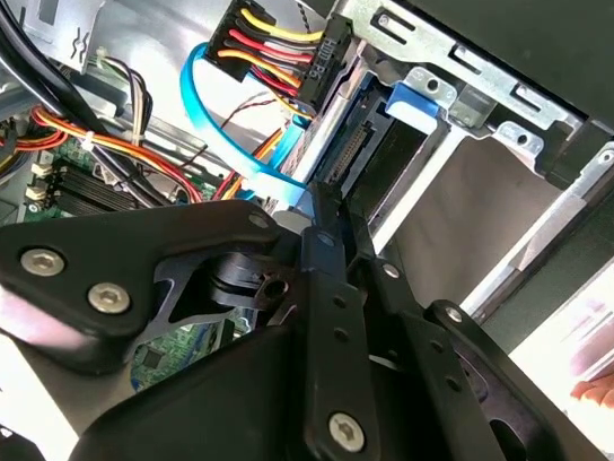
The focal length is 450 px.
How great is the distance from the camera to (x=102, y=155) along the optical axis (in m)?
0.232

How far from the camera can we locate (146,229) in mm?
90

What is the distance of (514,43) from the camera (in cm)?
12.0

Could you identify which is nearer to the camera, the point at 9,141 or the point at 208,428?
the point at 208,428

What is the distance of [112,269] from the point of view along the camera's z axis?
0.251ft

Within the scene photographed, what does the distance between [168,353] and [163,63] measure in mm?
244

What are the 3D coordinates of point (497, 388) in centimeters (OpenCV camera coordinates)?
(4.2, 3.5, 9.9)

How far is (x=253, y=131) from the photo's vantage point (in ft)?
1.020

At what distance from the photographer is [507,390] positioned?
97mm

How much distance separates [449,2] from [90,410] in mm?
121

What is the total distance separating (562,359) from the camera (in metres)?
0.408

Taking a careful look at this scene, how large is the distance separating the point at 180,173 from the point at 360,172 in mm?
116

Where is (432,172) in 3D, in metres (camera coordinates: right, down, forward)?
(0.044, -0.021, 0.159)

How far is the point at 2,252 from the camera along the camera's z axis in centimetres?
6.9

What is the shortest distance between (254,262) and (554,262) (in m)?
0.107

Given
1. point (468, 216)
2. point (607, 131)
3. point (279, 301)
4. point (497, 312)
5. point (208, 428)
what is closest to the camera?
point (208, 428)

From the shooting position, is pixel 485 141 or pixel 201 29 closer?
pixel 485 141

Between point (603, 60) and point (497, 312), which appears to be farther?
point (497, 312)

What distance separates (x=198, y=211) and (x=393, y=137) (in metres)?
0.080

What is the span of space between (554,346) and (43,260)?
0.434m

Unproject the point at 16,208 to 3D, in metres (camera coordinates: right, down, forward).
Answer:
(-0.222, -0.017, 0.334)

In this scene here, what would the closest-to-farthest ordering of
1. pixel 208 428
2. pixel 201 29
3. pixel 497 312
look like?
pixel 208 428 < pixel 497 312 < pixel 201 29

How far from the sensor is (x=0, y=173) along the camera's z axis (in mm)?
300
